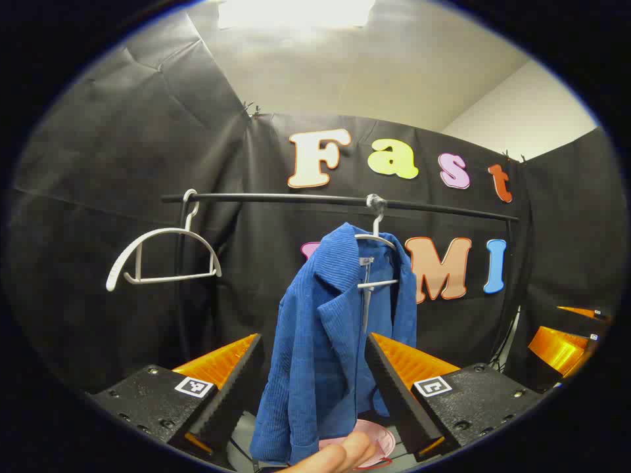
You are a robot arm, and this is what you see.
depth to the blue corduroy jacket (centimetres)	20.6
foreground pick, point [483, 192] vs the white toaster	can't see any white toaster
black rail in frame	yes
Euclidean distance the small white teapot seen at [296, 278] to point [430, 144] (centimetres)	not in view
